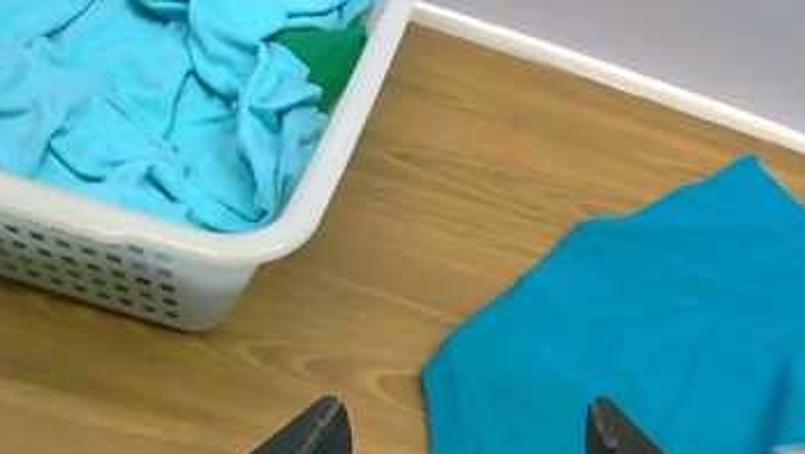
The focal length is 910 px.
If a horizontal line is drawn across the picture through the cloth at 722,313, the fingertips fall below it.
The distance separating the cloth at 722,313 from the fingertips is 0.417m.
